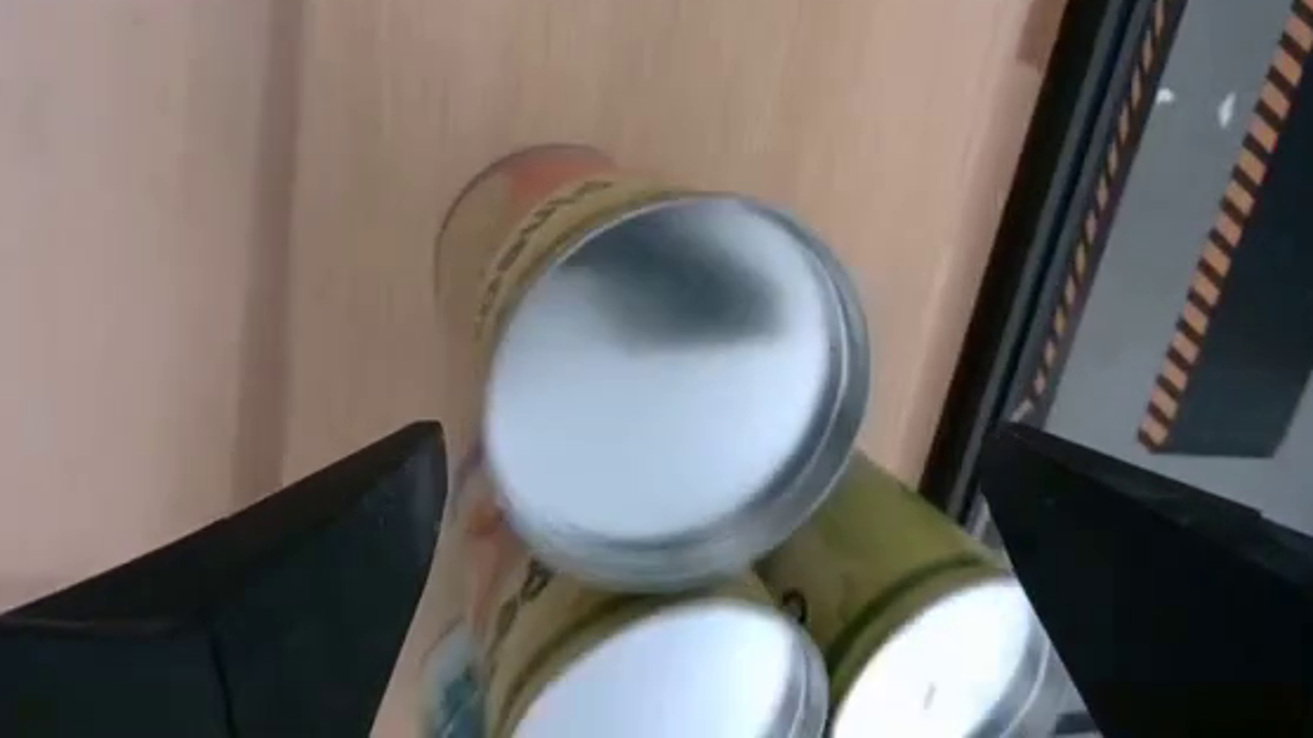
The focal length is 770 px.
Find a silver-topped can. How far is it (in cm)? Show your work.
Pixel: (656, 314)
Endpoints: (482, 404), (856, 297)
Size in the image = √((856 - 482)² + (404 - 297)²) = 389 px
Actual size ≈ 6.6 cm
Distance = focal length × actual size / size in the image = 770 × 6.6 / 389 = 13.1 cm
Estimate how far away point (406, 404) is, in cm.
21.3
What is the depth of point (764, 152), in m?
0.23
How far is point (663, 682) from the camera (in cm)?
15.1
